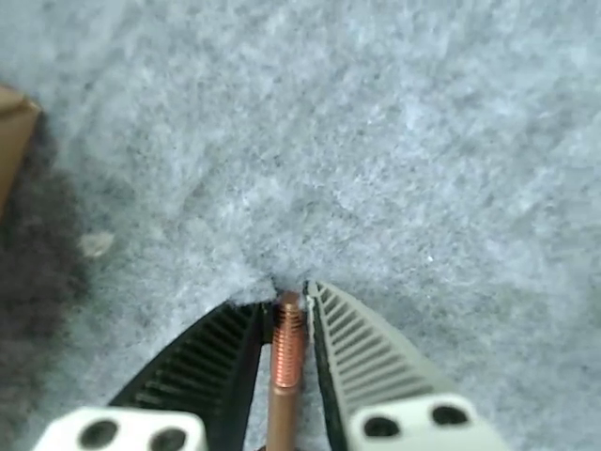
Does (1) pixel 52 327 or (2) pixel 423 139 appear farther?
(1) pixel 52 327

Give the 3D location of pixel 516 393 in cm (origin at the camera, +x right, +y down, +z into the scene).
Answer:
(6.5, 5.0, 12.8)

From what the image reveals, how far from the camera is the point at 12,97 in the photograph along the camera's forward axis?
86mm

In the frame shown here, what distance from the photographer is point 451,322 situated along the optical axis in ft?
0.38

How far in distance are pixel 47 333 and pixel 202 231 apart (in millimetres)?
59

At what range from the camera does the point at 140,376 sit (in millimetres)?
89

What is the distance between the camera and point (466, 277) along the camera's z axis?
110 millimetres

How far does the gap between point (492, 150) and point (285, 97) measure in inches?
1.87

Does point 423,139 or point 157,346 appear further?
point 157,346

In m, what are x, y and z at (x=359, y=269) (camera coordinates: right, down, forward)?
(0.015, 0.011, 0.111)

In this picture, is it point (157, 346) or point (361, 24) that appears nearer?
point (361, 24)

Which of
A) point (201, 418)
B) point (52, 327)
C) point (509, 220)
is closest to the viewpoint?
point (201, 418)

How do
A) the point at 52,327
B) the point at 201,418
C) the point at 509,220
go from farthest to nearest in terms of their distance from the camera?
the point at 52,327 > the point at 509,220 > the point at 201,418

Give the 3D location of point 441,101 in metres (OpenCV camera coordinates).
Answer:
(0.030, -0.027, 0.091)

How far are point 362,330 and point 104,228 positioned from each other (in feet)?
0.23

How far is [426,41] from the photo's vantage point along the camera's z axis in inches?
3.39

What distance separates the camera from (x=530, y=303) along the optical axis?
11.3 centimetres

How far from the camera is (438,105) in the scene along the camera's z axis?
3.60 inches

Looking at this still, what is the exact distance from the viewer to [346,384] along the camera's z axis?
86 mm

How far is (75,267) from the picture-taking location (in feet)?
0.37

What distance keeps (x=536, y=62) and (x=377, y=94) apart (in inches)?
1.29

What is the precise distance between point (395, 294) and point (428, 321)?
13 millimetres
